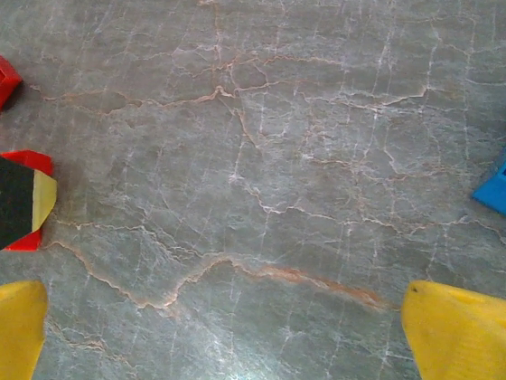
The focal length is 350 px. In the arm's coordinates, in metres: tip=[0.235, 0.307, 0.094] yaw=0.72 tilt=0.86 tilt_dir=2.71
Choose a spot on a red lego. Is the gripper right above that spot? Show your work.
Red lego: at (38, 161)
Spot straight below the gripper: (297, 290)
Error right in the image ≈ -0.170 m
Error up in the image ≈ 0.081 m
Image right, in the arm's axes = (cos(yaw), sin(yaw)) = (cos(0.72), sin(0.72)) = (0.752, 0.659)
Image up, in the arm's axes = (-sin(yaw), cos(yaw)) = (-0.659, 0.752)
Move = error right × image right + error up × image up = -0.170 × (0.752, 0.659) + 0.081 × (-0.659, 0.752) = (-0.181, -0.051) m
Goal = tip + move = (0.235, 0.307) + (-0.181, -0.051) = (0.054, 0.256) m
Length of the move = √((-0.181)² + (-0.051)²) = 0.188 m
Lined up (within 0.02 m)? 0.188 ≥ 0.02, so no
